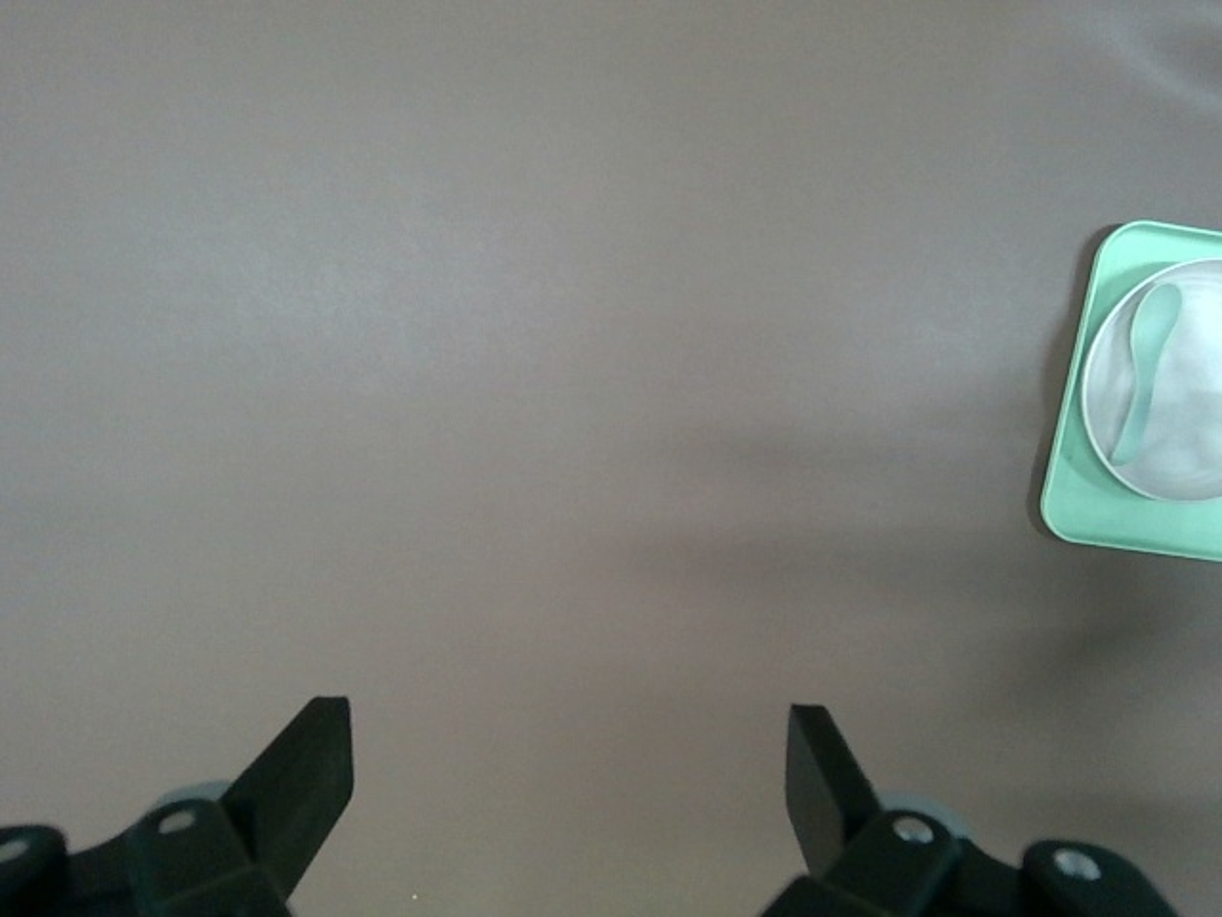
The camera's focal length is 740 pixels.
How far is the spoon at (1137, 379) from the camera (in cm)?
60.2
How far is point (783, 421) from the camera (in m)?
0.608
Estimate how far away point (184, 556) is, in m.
0.598
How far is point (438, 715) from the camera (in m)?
0.625
